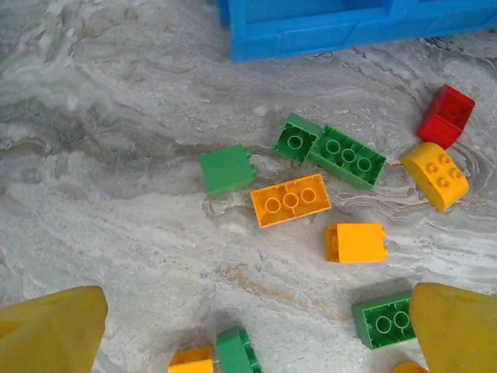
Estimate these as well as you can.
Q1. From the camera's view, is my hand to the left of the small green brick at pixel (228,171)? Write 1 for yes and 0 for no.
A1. 0

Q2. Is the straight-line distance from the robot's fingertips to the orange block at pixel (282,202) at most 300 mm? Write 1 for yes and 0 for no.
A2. 1

